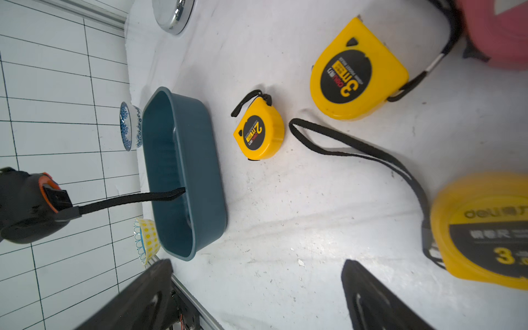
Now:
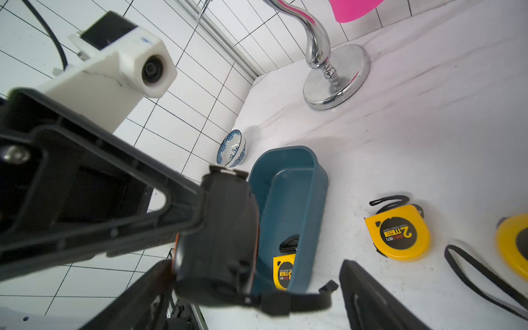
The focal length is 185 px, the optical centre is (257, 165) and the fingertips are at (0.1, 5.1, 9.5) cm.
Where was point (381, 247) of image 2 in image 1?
[248, 153]
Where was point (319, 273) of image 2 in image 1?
[230, 203]
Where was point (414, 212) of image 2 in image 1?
[260, 104]
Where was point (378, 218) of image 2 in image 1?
[239, 127]
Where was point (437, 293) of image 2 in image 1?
[299, 168]
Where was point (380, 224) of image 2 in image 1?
[242, 132]
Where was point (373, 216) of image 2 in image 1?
[237, 127]
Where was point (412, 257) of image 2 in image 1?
[269, 148]
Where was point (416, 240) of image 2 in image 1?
[265, 131]
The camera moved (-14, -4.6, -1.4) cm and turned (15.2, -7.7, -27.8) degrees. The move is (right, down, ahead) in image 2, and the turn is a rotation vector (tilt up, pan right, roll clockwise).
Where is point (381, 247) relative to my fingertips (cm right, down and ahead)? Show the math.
Match in image 1: (248, 153)
Lens distortion: small
Without the rotation = (248, 153) rotated by (-15.2, 7.7, 27.8) degrees = (267, 204)
Parallax in x = 267 - 381 = -114 px
Pixels from centre = 267 - 257 = 10 px
Depth = (focal length * move right - pixels from centre * move ahead) / parallax = (185 * (-14) - 10 * (-1.4)) / (-114) = (-2590 - (-14)) / (-114) = -2576 / (-114) = 22.6 cm
Right of the camera: about 15.3 cm
Down from the camera: about 9.4 cm
From the fingertips = (right, down, depth) - fingertips = (15.3, 9.4, 22.6) - (0.1, 5.1, 9.5) = (15.2, 4.3, 13.1) cm
Between the fingers? no
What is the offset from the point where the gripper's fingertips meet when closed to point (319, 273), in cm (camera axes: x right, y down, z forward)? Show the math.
Match in image 1: (230, 203)
Lens distortion: small
Without the rotation = (230, 203) rotated by (-15.2, 7.7, 27.8) degrees = (225, 242)
Parallax in x = 225 - 319 = -94 px
Pixels from centre = 225 - 257 = -32 px
Depth = (focal length * move right - pixels from centre * move ahead) / parallax = (185 * (-14) - (-32) * (-1.4)) / (-94) = (-2590 - 44.8) / (-94) = -2634.8 / (-94) = 28.0 cm
Right of the camera: about 9.5 cm
Down from the camera: about 15.3 cm
From the fingertips = (right, down, depth) - fingertips = (9.5, 15.3, 28.0) - (0.1, 5.1, 9.5) = (9.4, 10.2, 18.5) cm
Between the fingers? no
